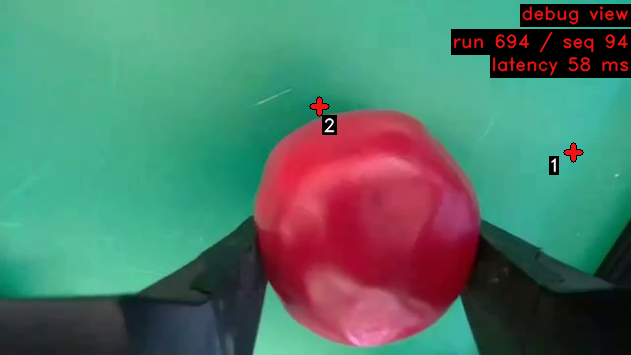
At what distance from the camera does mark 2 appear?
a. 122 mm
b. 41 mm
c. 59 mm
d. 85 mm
a
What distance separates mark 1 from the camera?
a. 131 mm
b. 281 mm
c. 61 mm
a
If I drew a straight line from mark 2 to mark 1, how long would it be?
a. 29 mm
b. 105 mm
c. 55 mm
b
